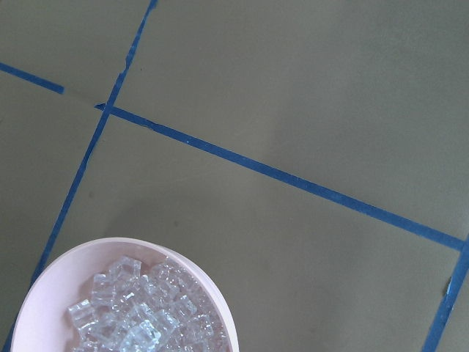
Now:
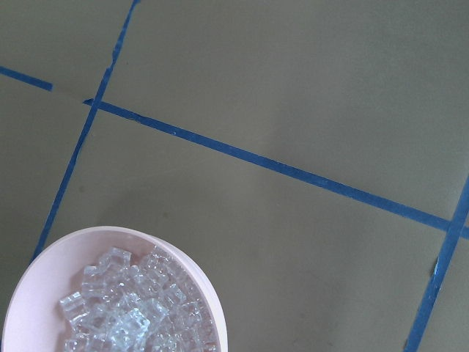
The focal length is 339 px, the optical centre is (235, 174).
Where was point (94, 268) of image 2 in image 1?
[104, 276]
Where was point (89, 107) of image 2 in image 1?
[101, 112]
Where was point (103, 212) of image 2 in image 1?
[113, 218]
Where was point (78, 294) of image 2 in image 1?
[86, 302]
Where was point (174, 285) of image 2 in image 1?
[185, 297]
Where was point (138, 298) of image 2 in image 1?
[148, 308]
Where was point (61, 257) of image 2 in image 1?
[72, 266]
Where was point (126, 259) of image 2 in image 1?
[136, 268]
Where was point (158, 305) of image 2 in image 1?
[169, 316]
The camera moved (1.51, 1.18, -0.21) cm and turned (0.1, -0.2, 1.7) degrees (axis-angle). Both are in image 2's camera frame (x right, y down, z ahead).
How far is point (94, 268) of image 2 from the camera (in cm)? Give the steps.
In image 1: (104, 276)
Lens distortion: small
Corrected for the turn = (104, 276) rotated by (-0.1, 0.2, -1.7) degrees = (108, 280)
Parallax in x = 108 - 94 = 14 px
Pixels from centre = 108 - 235 = -127 px
Depth = (focal length · move right - pixels from centre · move ahead) / parallax = (339 · 1.51 - (-127) · (-0.21)) / 14 = (511.89 - 26.67) / 14 = 485.22 / 14 = 34.7 cm
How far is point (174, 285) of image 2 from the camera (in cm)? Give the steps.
In image 1: (185, 297)
Lens distortion: small
Corrected for the turn = (185, 297) rotated by (-0.1, 0.2, -1.7) degrees = (190, 299)
Parallax in x = 190 - 174 = 16 px
Pixels from centre = 190 - 235 = -45 px
Depth = (focal length · move right - pixels from centre · move ahead) / parallax = (339 · 1.51 - (-45) · (-0.21)) / 16 = (511.89 - 9.45) / 16 = 502.44 / 16 = 31.4 cm
